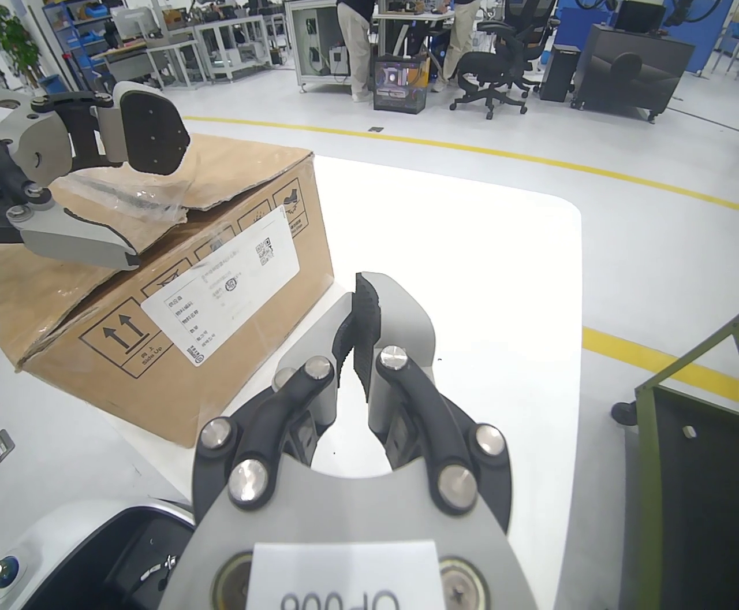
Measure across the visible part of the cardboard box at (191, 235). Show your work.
True span ~ 23.4 cm
Opposite edges: (60, 388), (270, 145)
Apparent span = sqrt((270 - 60)**2 + (388 - 145)**2) = 321 px
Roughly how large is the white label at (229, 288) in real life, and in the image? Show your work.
True span ~ 12.6 cm
Opposite edges: (167, 336), (292, 241)
Apparent span = sqrt((292 - 167)**2 + (336 - 241)**2) = 157 px
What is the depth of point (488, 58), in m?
2.313
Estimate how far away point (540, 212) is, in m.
0.432
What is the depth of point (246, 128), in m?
2.561
